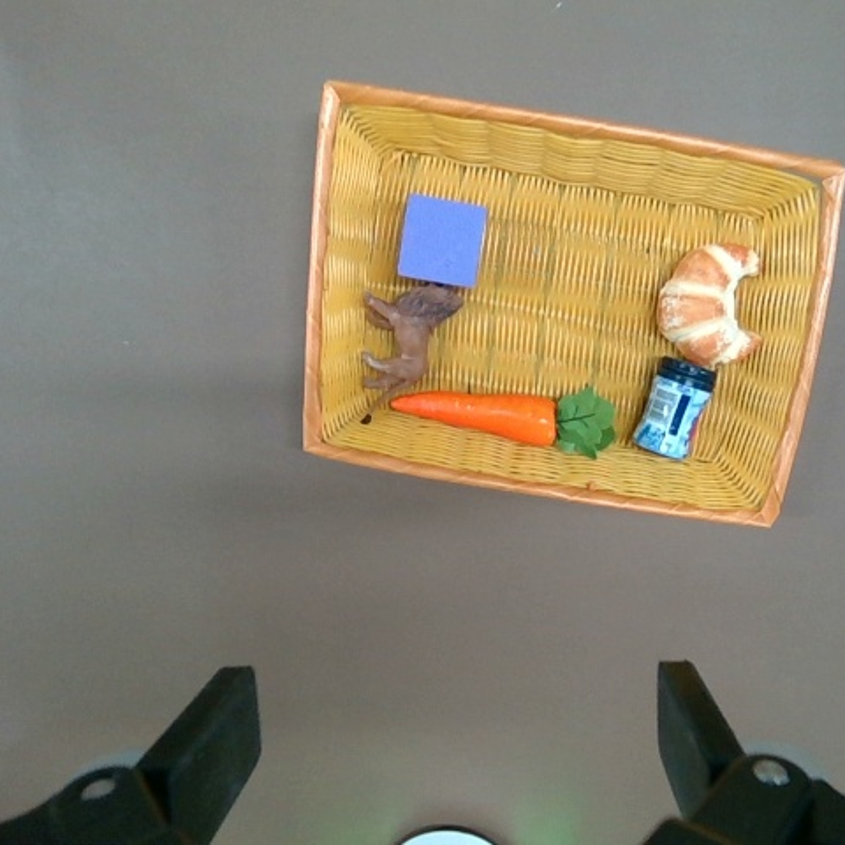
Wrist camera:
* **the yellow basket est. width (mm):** 398
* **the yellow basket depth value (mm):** 542
